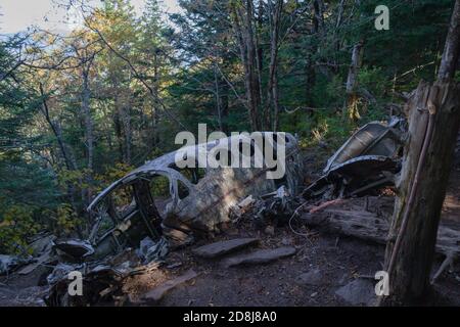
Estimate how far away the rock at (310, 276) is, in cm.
549.6
